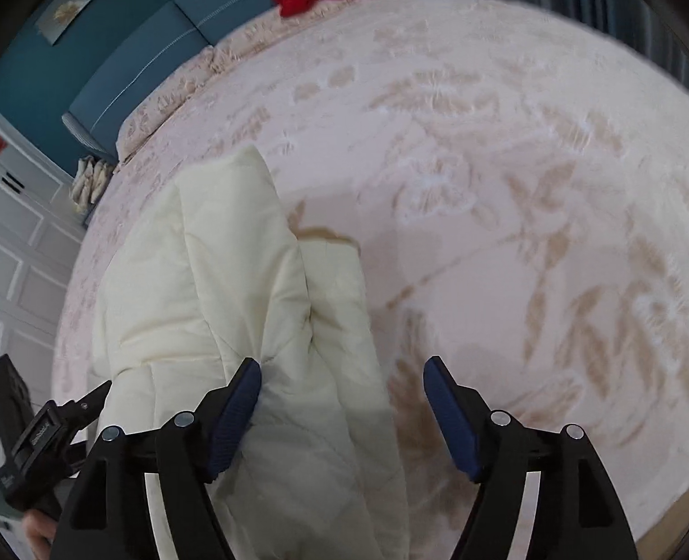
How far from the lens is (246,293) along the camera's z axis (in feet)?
0.47

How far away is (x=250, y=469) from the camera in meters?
0.10

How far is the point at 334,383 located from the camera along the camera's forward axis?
0.446 feet

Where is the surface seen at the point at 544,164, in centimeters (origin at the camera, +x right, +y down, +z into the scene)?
(14.9, -8.8, 15.6)

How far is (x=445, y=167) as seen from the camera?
190mm

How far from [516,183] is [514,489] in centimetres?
18.4

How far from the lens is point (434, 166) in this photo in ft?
0.64

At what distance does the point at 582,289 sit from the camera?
4.48 inches

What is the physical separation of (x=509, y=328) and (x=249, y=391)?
0.419 ft

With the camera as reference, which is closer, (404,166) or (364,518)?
(364,518)

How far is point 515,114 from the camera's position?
18.8 centimetres

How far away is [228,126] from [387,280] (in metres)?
0.46

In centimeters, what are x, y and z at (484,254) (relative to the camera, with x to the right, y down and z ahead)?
(8.2, -1.5, 14.9)

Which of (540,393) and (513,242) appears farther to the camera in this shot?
(513,242)

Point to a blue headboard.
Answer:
(138, 65)

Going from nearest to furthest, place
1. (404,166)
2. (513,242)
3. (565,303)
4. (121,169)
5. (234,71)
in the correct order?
1. (565,303)
2. (513,242)
3. (404,166)
4. (234,71)
5. (121,169)

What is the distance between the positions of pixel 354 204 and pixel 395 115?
124 mm

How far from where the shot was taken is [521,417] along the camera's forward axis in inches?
4.04
